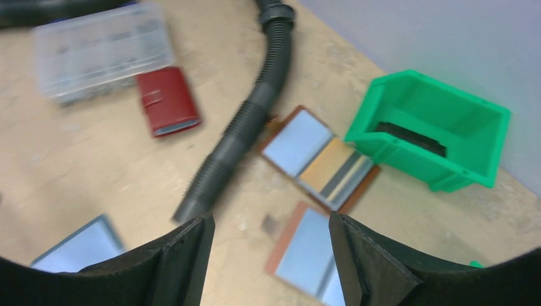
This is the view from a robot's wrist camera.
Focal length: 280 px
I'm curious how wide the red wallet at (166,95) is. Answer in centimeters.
My estimate is 7.1 centimeters.
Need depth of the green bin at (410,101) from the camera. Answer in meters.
Roughly 0.422 meters from the viewpoint.
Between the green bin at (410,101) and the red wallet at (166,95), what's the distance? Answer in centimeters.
That's roughly 37.2 centimeters.
